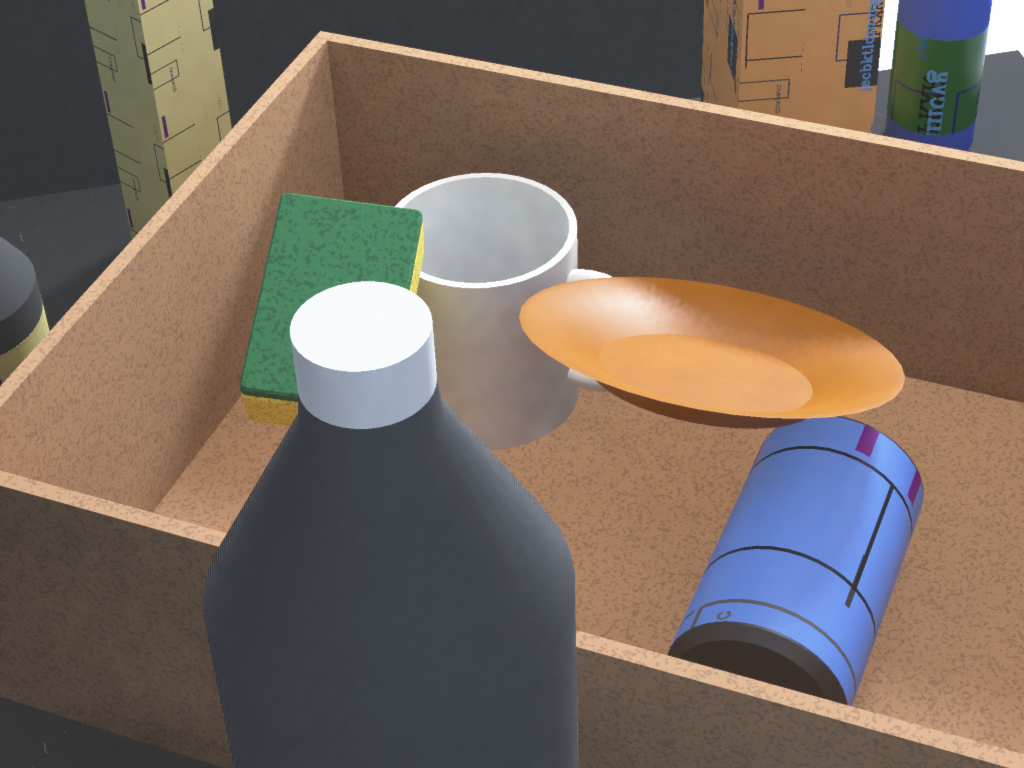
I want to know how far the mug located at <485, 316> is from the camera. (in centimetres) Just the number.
79.3
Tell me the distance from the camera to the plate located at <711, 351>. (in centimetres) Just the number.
77.4
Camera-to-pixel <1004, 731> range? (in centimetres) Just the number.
71.7
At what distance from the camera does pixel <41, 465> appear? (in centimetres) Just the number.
72.8
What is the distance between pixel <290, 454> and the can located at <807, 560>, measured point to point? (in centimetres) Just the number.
30.7
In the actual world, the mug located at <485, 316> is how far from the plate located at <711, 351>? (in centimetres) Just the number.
9.2
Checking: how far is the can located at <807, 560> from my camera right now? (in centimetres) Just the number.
69.5
